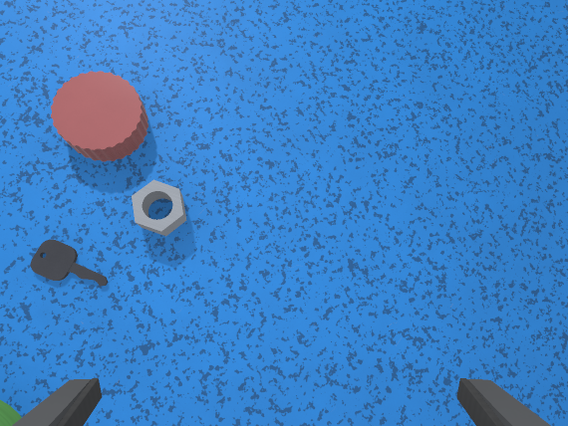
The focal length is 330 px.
How far must I push the gripper forward so the fingertips line up with the key near (61,263)?
Answer:
12.5 centimeters
Where is the nut near (155,194) left-right relative to the gripper fingers, and how far?
Answer:
left by 8.4 centimeters
In gripper terms, how much left/right and up/down until the tool tip points at the cap near (100,115)?
Answer:
left by 12.2 centimeters; up by 8.6 centimeters
Calculate the gripper-frame translation, excluding approach, that aligns the gripper with point (265,16).
Answer:
left by 0.9 centimeters; up by 17.1 centimeters
Find: distance between gripper tips and point (179,398).
Answer:
14.8 centimeters
